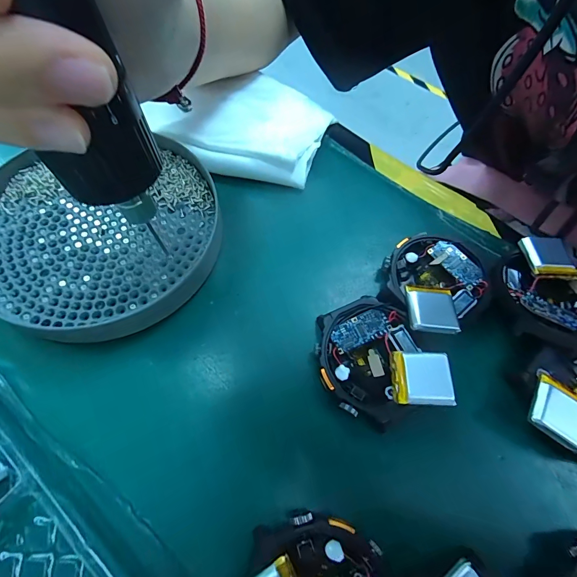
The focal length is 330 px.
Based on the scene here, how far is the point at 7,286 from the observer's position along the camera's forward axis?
0.488 ft

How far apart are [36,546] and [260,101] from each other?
0.241 meters

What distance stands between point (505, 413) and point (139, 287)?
173mm

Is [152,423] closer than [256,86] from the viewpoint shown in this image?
Yes

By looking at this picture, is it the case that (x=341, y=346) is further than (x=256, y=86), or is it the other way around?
(x=256, y=86)

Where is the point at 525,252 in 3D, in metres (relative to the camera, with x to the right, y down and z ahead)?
(0.118, -0.018, 0.165)

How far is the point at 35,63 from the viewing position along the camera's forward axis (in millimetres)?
67

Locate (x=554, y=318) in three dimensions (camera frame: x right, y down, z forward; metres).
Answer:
(0.117, 0.013, 0.146)

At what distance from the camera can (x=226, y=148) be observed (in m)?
0.185

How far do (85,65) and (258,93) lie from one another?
6.68 inches

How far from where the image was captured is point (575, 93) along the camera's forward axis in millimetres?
186

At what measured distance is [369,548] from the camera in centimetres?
11.6

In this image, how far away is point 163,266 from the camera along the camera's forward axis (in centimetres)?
15.8

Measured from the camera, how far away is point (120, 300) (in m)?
0.149

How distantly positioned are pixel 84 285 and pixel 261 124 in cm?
13.5

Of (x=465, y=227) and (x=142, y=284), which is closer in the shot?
(x=142, y=284)

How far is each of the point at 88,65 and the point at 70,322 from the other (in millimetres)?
107

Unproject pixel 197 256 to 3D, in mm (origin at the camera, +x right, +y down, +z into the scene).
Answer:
(-44, -15, 162)

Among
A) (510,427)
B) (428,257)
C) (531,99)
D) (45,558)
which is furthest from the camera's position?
(531,99)

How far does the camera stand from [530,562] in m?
0.118

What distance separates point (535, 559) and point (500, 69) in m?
0.278

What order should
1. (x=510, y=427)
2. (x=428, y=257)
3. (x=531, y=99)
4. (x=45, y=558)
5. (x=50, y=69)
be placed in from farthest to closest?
(x=531, y=99)
(x=428, y=257)
(x=510, y=427)
(x=45, y=558)
(x=50, y=69)

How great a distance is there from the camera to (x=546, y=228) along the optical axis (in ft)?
0.956
